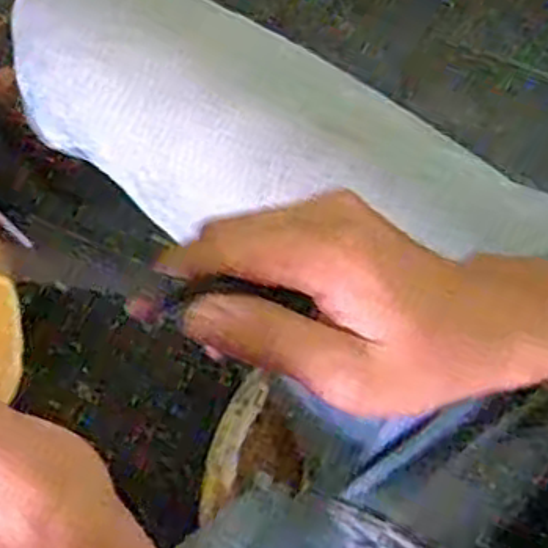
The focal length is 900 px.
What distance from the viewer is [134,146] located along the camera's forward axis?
1.727 feet

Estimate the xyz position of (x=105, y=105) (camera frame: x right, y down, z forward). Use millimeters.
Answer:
(-99, -99, 520)

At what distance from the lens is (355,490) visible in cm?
55.4

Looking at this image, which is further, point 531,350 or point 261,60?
point 261,60

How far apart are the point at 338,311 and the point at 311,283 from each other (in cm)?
1.5

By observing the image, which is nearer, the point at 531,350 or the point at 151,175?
the point at 531,350

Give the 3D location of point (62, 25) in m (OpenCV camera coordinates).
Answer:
(-0.126, -0.149, 0.518)

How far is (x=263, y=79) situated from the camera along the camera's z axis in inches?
21.15

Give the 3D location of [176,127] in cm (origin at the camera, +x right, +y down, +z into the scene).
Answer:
(-5.7, -8.6, 52.2)

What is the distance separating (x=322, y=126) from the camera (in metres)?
0.534

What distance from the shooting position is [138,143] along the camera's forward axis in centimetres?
52.5

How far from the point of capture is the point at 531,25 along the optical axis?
61.8 centimetres

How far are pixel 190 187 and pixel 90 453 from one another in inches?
10.31

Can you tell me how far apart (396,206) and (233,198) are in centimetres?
9.4

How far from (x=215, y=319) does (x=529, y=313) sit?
0.128 m

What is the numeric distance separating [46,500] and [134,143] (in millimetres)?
309

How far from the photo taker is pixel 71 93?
520mm

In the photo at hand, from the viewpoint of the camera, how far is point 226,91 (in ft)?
1.714

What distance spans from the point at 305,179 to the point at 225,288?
0.674ft

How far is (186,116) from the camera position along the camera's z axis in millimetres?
520
